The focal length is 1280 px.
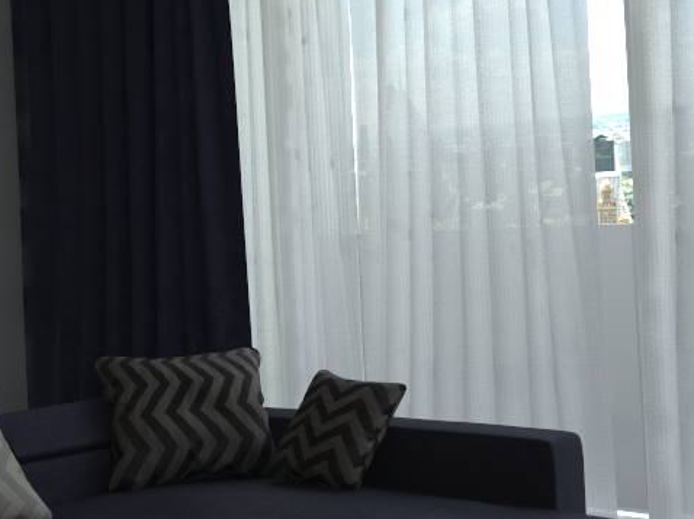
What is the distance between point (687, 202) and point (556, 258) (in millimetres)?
582

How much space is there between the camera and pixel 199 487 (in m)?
4.24

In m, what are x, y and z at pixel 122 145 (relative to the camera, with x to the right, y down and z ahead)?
(-1.05, -0.53, 6.02)

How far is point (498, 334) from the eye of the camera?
15.3 ft

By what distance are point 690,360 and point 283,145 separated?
2046 millimetres

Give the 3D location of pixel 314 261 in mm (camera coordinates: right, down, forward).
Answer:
(-134, 7, 5338)

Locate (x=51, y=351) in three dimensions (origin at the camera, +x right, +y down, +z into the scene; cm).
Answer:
(-146, 45, 646)

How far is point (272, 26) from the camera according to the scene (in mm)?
5379

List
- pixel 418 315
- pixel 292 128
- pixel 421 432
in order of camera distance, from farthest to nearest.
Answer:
pixel 292 128
pixel 418 315
pixel 421 432

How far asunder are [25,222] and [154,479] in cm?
255

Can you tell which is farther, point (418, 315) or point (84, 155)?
point (84, 155)

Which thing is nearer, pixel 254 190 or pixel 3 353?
pixel 254 190

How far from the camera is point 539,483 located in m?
3.84

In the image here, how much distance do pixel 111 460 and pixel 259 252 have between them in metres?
1.37

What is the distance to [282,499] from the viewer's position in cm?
394

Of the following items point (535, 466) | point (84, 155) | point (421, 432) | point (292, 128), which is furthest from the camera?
point (84, 155)

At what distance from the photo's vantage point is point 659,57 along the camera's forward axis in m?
4.17

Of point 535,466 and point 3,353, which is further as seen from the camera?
point 3,353

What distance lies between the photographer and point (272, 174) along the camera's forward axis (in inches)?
212

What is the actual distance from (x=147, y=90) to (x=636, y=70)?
2.49 m

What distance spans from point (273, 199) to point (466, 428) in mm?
1693

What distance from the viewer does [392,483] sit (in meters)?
4.22

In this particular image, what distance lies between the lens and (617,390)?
451 centimetres
